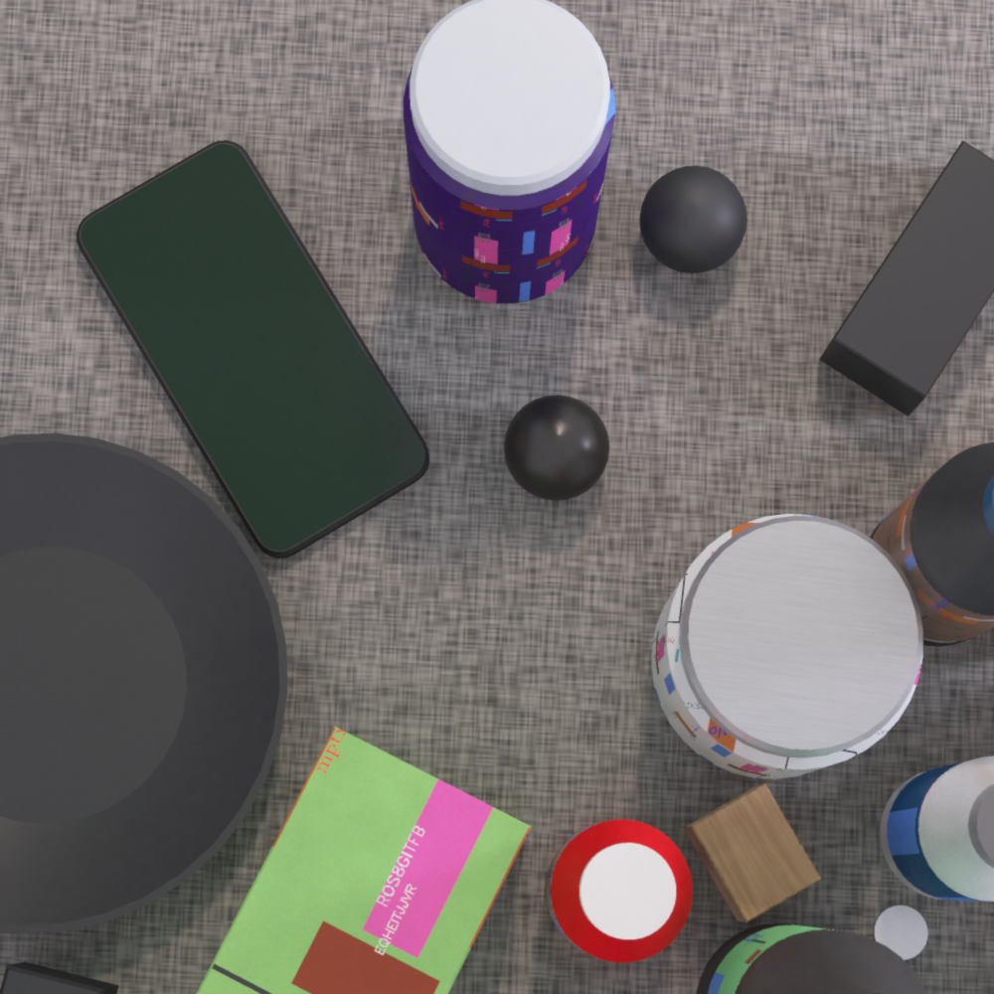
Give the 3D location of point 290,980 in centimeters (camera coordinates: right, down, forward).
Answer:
(-6.8, 16.0, 76.8)

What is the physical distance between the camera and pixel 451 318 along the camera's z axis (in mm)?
875

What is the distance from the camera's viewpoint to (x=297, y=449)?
85.8cm

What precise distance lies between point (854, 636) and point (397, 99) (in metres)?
0.283

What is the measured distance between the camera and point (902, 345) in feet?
2.749

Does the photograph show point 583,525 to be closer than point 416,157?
No

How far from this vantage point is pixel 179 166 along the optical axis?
0.875 meters

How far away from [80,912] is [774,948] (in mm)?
254

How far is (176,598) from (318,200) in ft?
0.529

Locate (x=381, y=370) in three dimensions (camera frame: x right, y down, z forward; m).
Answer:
(-0.043, -0.047, 0.865)

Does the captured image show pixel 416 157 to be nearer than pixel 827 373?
Yes

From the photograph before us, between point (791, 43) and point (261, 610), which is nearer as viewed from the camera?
point (261, 610)

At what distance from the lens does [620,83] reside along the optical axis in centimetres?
89.0

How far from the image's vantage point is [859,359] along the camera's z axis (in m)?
0.842

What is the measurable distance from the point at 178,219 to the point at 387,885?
0.876 ft

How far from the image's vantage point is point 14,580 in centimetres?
85.3

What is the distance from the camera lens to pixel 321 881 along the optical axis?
0.773 metres
